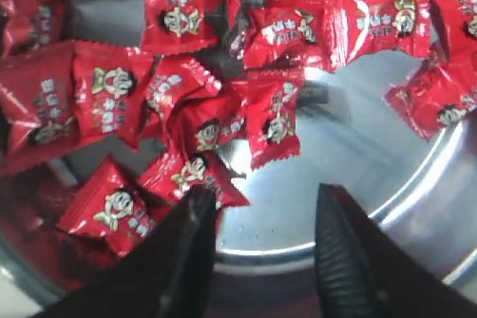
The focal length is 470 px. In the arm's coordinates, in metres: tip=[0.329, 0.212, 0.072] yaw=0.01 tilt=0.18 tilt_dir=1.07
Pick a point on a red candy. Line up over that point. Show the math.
Red candy: at (35, 22)
Going straight down, the gripper lands at: (252, 139)
Error right in the picture ≈ -0.079 m
Error up in the picture ≈ 0.045 m
Picture right, in the arm's axes = (cos(yaw), sin(yaw)) = (cos(0.01), sin(0.01)) = (1.000, 0.010)
Picture up, in the arm's axes = (-sin(yaw), cos(yaw)) = (-0.010, 1.000)
Move = error right × picture right + error up × picture up = -0.079 × (1.000, 0.010) + 0.045 × (-0.010, 1.000) = (-0.079, 0.044) m
New position = tip + move = (0.329, 0.212) + (-0.079, 0.044) = (0.250, 0.256) m
Distance to move = √((-0.079)² + 0.044²) = 0.090 m
Lined up before the move (within 0.02 m)? 0.090 ≥ 0.02, so no
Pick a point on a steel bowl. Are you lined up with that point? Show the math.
Steel bowl: at (448, 196)
Going straight down, the gripper lands at: (252, 139)
Error right in the picture ≈ 0.086 m
Error up in the picture ≈ -0.026 m
Picture right, in the arm's axes = (cos(yaw), sin(yaw)) = (cos(0.01), sin(0.01)) = (1.000, 0.010)
Picture up, in the arm's axes = (-sin(yaw), cos(yaw)) = (-0.010, 1.000)
Move = error right × picture right + error up × picture up = 0.086 × (1.000, 0.010) + (-0.026) × (-0.010, 1.000) = (0.086, -0.025) m
New position = tip + move = (0.329, 0.212) + (0.086, -0.025) = (0.415, 0.187) m
Distance to move = √(0.086² + (-0.025)²) = 0.090 m
Lined up (within 0.02 m)? 0.090 ≥ 0.02, so no
